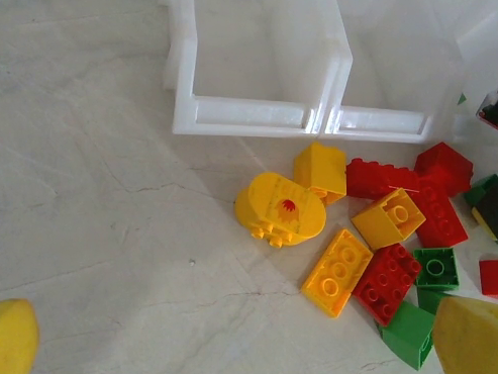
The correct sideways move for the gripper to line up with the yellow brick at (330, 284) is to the right.
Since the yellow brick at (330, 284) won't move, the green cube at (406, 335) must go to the left in the image to meet it.
